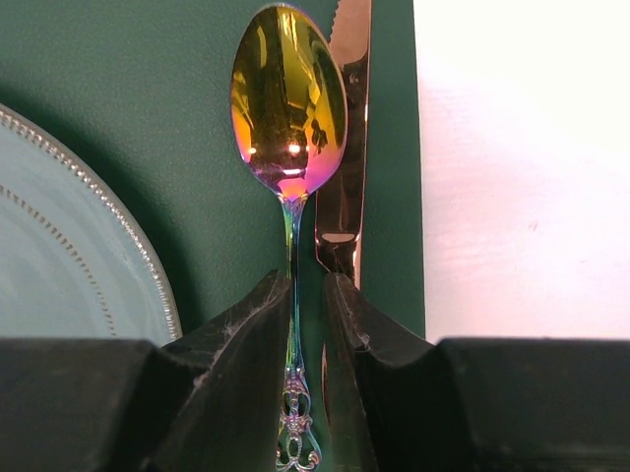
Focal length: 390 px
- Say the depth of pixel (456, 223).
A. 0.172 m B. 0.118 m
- A
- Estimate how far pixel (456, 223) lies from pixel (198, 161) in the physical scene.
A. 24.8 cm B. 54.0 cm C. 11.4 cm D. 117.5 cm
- C
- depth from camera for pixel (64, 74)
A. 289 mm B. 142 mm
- B
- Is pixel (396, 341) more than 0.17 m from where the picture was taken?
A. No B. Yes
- A
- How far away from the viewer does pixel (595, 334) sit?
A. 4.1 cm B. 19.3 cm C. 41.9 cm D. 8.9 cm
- B
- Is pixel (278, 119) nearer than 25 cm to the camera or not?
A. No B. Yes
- B
